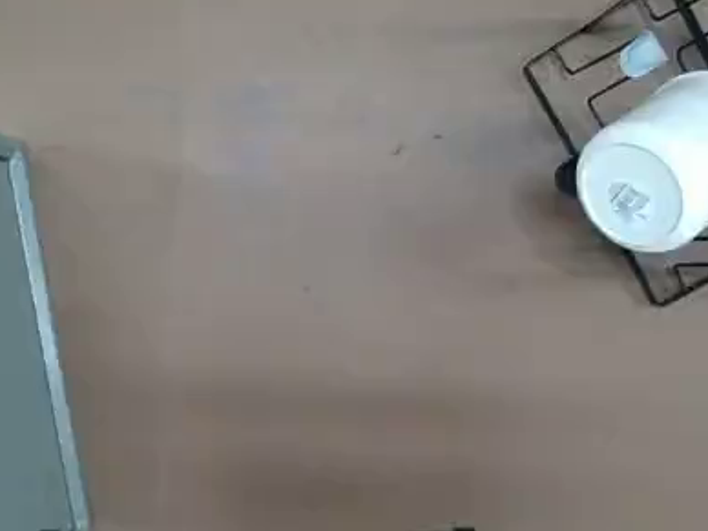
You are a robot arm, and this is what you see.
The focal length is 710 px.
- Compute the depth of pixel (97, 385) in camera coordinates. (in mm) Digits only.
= 583
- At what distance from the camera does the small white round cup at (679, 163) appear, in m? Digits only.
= 0.427
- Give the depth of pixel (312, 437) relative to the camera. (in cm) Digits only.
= 59.3
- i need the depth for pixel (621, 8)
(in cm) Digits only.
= 58.8
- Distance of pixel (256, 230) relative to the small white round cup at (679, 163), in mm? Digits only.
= 312
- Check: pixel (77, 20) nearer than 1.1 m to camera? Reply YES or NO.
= YES.
